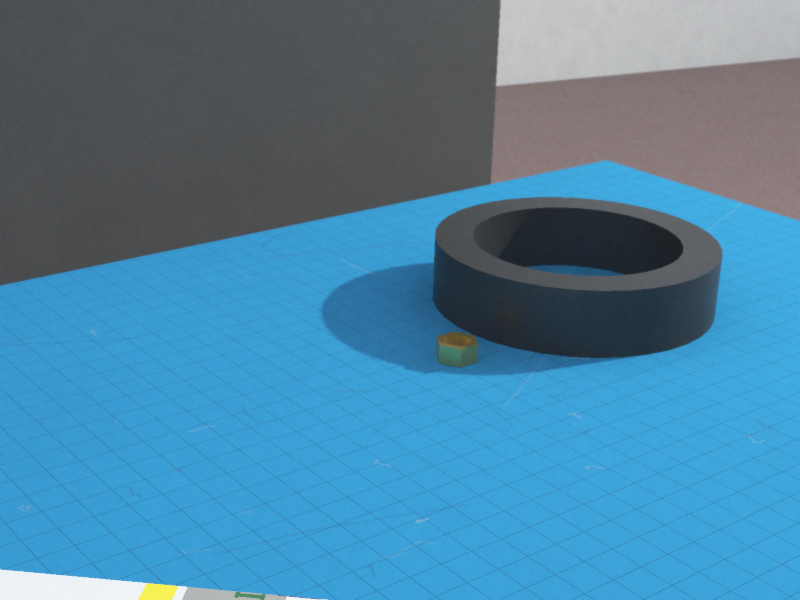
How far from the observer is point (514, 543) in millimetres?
329

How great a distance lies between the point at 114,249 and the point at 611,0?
3.953 metres

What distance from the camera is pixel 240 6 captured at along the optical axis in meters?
0.624

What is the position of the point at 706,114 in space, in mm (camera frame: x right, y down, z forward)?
(928, -561, 3966)

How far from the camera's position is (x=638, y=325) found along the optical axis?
43.5 cm

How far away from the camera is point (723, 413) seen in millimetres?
400

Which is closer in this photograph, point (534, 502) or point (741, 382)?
point (534, 502)

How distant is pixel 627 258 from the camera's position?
50.9 cm

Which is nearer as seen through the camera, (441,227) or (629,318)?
(629,318)

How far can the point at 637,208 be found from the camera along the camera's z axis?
1.681 ft

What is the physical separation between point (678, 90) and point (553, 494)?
4.079 metres

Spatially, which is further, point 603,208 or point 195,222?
point 195,222

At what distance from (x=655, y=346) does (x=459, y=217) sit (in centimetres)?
9.6

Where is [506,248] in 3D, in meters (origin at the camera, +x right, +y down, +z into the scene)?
(0.041, -0.020, 0.509)

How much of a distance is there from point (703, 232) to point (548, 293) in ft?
0.290

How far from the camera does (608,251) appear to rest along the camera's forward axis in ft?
1.683

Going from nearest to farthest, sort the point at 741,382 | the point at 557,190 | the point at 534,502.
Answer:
the point at 534,502 → the point at 741,382 → the point at 557,190

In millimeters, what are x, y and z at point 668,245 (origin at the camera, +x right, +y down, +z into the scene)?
(100, -20, 489)

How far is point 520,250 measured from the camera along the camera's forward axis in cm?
51.3

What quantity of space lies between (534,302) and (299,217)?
0.272m

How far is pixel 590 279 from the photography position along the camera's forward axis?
43.7 cm

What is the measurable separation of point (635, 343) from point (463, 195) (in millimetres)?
185

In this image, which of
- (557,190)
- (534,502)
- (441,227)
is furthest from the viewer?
(557,190)
